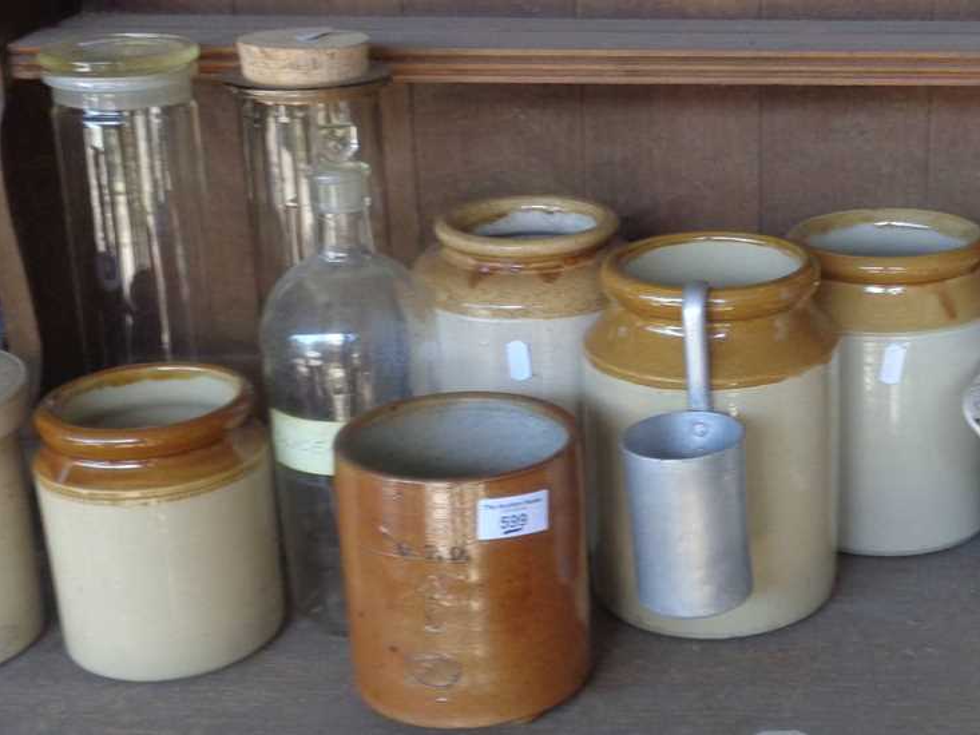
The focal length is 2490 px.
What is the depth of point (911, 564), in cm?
154.0
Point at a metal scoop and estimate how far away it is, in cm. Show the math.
Pixel: (687, 493)
Endpoints: (687, 285), (687, 614)
Apparent size = 614 - 285 = 329 px
Physical size: about 17.8 cm
Depth = focal length * physical size / apparent size = 2490 * 17.8 / 329 = 134.7 cm
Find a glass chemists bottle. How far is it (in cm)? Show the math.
Pixel: (329, 374)
Endpoints: (301, 615), (353, 163)
Apparent size = sqrt((353 - 301)^2 + (615 - 163)^2) = 455 px
Physical size: about 27.1 cm
Depth = focal length * physical size / apparent size = 2490 * 27.1 / 455 = 148.3 cm
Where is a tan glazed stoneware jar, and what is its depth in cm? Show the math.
Pixel: (744, 389)
Endpoints: (695, 233), (752, 634)
Apparent size = sqrt((752 - 695)^2 + (634 - 233)^2) = 405 px
Physical size: about 23.2 cm
Depth = focal length * physical size / apparent size = 2490 * 23.2 / 405 = 142.6 cm
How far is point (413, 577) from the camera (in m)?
1.314
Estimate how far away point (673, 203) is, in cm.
165.9
